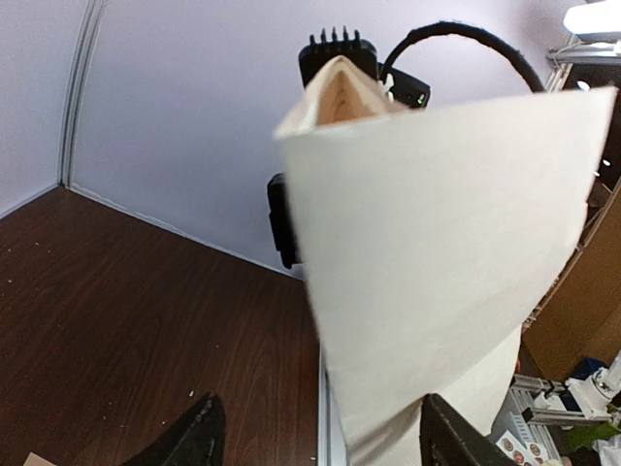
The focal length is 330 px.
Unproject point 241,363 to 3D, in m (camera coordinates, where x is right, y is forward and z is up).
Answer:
(-0.120, 0.468, -0.184)

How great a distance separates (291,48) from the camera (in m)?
0.564

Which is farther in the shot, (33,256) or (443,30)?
(33,256)

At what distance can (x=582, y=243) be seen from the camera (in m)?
2.209

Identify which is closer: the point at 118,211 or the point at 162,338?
the point at 162,338

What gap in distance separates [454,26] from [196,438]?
18.7cm

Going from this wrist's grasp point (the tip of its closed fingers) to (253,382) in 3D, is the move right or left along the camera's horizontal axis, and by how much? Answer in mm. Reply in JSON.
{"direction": "left", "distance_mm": 98}

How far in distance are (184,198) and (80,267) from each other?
0.299m

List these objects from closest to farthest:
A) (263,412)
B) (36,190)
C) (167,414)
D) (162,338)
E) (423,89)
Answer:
(423,89)
(167,414)
(263,412)
(162,338)
(36,190)

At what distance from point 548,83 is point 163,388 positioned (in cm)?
93.8

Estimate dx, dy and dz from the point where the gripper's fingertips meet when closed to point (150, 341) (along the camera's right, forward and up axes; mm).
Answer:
(-251, 333, -93)

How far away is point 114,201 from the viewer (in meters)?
0.714

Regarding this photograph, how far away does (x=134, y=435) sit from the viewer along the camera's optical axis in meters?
0.297

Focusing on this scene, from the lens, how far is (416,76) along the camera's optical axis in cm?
58.3

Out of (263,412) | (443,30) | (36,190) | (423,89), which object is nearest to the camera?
(443,30)

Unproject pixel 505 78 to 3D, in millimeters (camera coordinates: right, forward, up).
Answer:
(402, 569, 356)

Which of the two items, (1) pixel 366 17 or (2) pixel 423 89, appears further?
(1) pixel 366 17

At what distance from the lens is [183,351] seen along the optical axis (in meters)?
0.439

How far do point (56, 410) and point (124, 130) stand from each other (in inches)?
23.74

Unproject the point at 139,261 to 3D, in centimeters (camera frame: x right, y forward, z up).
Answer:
(-34.1, 55.4, -3.6)

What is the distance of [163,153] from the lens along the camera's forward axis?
25.95 inches

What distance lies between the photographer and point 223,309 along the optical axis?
554 millimetres

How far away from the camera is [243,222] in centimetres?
73.0

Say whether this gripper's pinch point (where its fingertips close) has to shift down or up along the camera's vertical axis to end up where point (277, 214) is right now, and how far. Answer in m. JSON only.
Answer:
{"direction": "up", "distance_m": 0.070}

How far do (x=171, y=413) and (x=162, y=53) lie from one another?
670mm

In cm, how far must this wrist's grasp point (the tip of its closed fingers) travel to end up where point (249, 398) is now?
38.0
